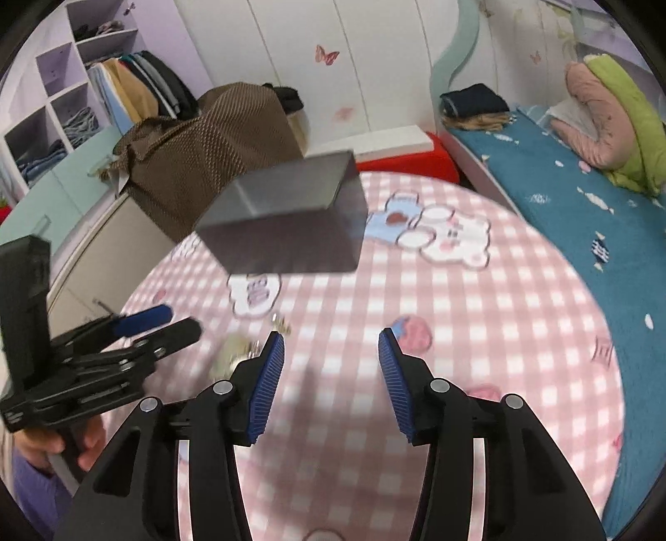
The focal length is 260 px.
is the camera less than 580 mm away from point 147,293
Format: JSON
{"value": true}

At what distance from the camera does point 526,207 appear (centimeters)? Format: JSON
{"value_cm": 56.2}

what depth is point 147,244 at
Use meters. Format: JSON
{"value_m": 0.810}

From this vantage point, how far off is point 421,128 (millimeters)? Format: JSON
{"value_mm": 1225}

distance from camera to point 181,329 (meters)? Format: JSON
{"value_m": 0.153}

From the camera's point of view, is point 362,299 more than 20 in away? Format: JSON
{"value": false}

